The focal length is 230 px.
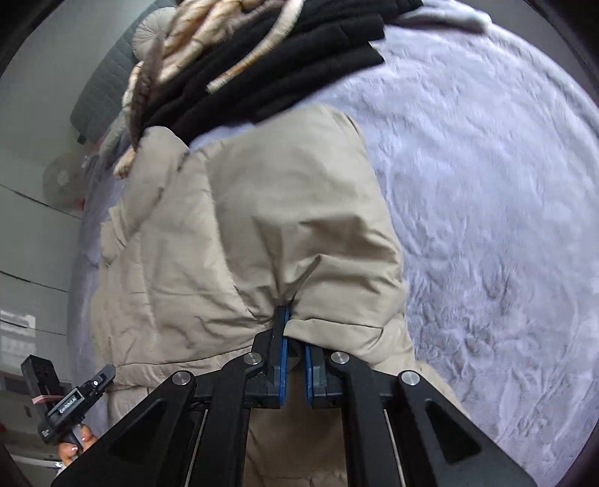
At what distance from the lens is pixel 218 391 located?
60 mm

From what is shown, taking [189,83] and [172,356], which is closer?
[172,356]

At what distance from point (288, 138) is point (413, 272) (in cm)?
10.4

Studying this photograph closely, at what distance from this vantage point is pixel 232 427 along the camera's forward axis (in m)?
0.05

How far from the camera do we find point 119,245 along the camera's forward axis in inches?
9.68

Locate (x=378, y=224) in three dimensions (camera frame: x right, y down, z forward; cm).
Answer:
(3.8, -1.4, 9.5)

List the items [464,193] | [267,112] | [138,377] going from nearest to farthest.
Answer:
[464,193]
[138,377]
[267,112]

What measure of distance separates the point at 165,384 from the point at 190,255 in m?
0.09

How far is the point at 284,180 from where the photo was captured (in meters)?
0.12

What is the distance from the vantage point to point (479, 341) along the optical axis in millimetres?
83

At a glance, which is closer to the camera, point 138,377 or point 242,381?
point 242,381

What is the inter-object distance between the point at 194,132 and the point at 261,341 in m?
0.27

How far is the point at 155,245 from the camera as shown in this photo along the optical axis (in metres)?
0.16

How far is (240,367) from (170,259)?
10.3 cm

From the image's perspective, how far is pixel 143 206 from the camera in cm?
21.2

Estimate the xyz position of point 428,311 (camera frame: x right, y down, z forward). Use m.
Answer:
(0.071, 0.029, 0.102)

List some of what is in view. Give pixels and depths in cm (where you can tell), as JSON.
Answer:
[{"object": "black knit", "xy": [285, 64], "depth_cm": 18.3}, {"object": "lavender bed cover", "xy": [487, 187]}, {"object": "beige puffer jacket", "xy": [285, 240], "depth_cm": 10.5}]

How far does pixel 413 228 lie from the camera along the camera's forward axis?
0.11 meters
